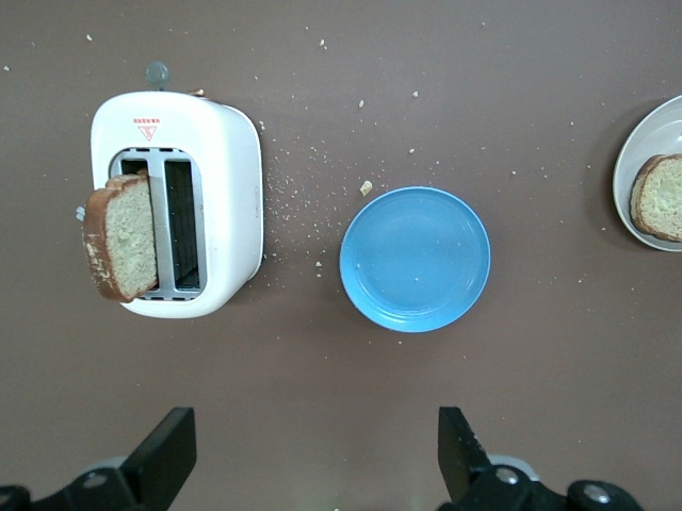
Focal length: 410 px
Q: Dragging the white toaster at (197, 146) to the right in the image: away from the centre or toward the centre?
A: Toward the centre
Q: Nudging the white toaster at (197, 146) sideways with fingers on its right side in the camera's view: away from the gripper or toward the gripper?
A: Away from the gripper
